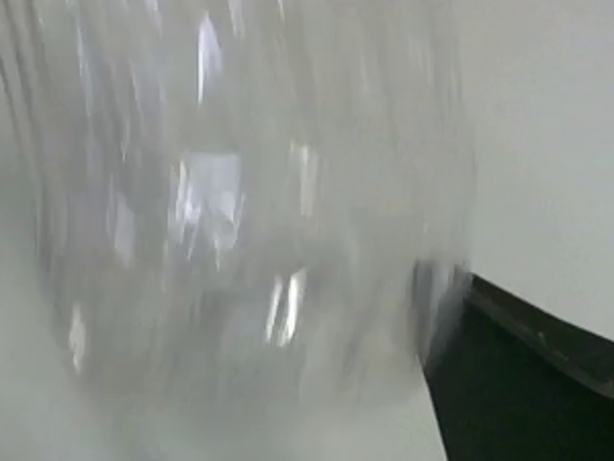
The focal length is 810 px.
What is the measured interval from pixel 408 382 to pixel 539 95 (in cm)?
17.3

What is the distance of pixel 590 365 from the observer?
0.099m

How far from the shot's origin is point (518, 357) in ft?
0.358

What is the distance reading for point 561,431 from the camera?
9.9 cm

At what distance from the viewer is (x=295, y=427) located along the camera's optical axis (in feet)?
1.151

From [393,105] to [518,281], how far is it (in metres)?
0.112

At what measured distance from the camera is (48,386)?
0.365 m

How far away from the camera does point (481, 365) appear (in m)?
0.122

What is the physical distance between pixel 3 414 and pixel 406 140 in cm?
23.8

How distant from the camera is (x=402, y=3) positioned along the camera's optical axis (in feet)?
1.529

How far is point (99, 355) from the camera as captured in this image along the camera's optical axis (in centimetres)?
37.1

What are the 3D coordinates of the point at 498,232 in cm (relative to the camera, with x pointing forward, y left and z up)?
(39.3, -8.7, 0.0)

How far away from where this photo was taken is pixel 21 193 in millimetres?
421

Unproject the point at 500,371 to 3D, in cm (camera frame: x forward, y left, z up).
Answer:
(11.5, -2.5, -1.9)

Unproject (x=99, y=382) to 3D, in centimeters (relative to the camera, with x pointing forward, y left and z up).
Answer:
(36.5, 9.5, -6.9)
